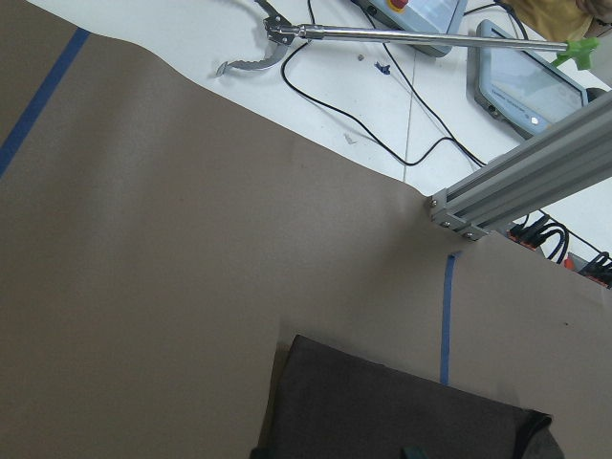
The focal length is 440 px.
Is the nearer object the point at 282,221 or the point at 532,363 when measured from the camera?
the point at 282,221

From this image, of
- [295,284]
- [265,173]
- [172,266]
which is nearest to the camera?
[172,266]

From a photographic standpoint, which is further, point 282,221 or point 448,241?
point 448,241

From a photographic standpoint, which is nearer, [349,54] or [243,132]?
[243,132]

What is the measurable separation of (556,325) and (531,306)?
4.2 centimetres

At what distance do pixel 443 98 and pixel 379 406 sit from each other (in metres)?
0.56

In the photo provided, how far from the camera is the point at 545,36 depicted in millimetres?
1086

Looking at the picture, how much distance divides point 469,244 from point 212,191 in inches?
11.47

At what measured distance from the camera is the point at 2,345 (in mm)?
268

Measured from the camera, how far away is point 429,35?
0.71m

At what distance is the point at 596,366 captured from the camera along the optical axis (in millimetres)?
528

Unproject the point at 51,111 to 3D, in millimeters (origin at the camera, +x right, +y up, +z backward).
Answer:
(-191, 91, -332)

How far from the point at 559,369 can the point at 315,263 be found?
32.0 cm

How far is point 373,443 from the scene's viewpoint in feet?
1.17

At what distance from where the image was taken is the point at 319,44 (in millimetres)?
661

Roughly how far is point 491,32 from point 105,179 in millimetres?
803

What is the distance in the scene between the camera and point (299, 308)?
1.217 ft

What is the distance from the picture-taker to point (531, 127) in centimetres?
80.8

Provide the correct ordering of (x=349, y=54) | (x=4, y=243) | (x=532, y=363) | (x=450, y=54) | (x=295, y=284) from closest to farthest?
1. (x=4, y=243)
2. (x=295, y=284)
3. (x=532, y=363)
4. (x=349, y=54)
5. (x=450, y=54)

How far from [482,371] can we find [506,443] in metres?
0.07

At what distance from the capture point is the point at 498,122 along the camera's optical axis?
0.81 metres

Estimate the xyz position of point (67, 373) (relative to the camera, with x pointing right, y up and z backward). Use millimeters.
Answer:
(-150, -89, -279)

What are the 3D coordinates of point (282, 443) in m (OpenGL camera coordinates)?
(-0.017, -0.153, -0.322)
